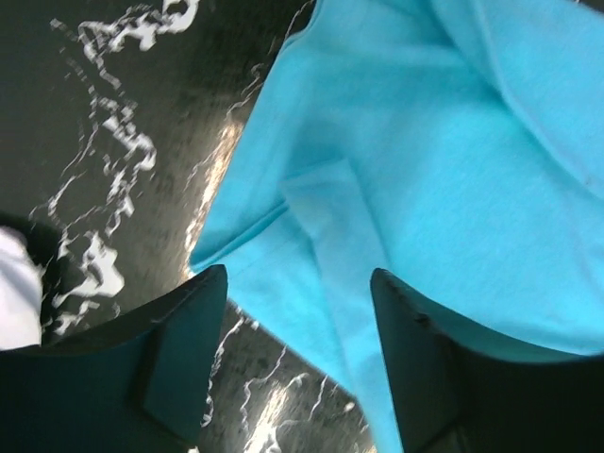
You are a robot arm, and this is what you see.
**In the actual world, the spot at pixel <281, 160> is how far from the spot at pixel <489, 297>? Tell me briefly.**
About 5.4 inches.

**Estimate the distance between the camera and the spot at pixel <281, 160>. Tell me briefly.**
The spot at pixel <281, 160> sits about 7.2 inches away.

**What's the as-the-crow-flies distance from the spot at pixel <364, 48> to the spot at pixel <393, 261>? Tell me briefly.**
The distance is about 4.2 inches.

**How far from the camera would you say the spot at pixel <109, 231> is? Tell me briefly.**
About 8.0 inches from the camera.

